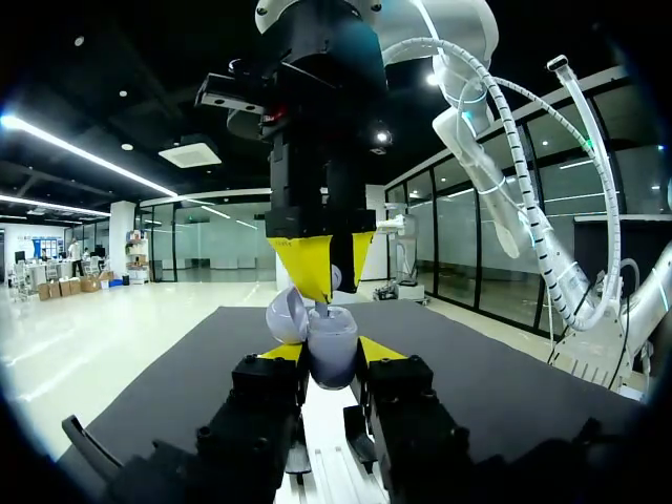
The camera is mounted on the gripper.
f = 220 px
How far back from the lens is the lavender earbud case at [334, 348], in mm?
112 mm
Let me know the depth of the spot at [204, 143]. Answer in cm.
255.2 cm
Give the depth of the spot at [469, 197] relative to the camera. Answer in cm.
273.3 cm
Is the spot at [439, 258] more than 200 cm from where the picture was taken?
Yes
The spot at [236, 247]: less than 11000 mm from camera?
Yes
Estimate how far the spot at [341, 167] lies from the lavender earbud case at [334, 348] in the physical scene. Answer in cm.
10.2 cm
